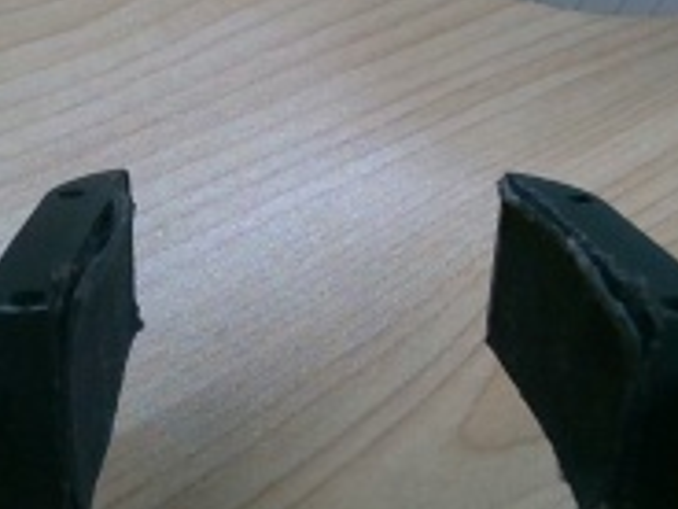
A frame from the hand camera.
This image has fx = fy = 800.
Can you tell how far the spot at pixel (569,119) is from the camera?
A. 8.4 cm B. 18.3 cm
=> B
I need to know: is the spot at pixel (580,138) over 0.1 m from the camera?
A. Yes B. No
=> A
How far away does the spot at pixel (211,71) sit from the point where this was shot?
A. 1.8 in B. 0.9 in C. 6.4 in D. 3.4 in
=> C
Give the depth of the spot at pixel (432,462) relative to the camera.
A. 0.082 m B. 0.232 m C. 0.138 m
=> C
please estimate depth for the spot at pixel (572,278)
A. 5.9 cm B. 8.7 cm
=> B
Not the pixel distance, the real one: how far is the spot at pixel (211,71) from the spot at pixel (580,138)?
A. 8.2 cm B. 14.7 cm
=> A
